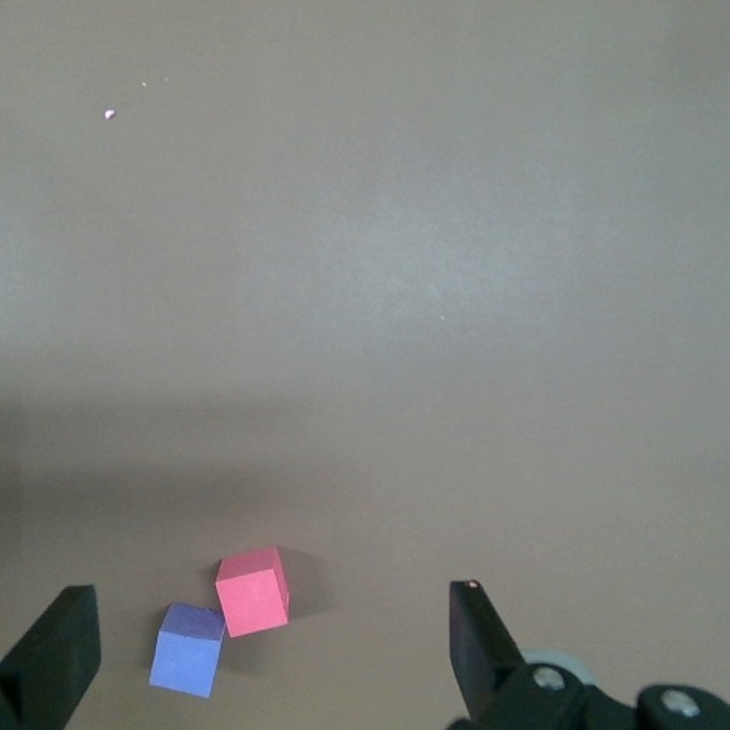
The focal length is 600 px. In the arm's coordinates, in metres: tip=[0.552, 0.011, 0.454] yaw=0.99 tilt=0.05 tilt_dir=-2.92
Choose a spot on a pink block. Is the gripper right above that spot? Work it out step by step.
Pink block: pixel (252, 585)
Going straight down, the gripper lands at: (318, 395)
Error right in the picture ≈ -0.065 m
Error up in the picture ≈ -0.179 m
Picture right, in the arm's axes = (cos(yaw), sin(yaw)) = (cos(0.99), sin(0.99)) = (0.549, 0.836)
Picture up, in the arm's axes = (-sin(yaw), cos(yaw)) = (-0.836, 0.549)
Move = error right × picture right + error up × picture up = -0.065 × (0.549, 0.836) + (-0.179) × (-0.836, 0.549) = (0.114, -0.153) m
Goal = tip + move = (0.552, 0.011) + (0.114, -0.153) = (0.666, -0.142) m
Distance to move = √(0.114² + (-0.153)²) = 0.191 m
Lined up (within 0.02 m)? 0.191 ≥ 0.02, so no
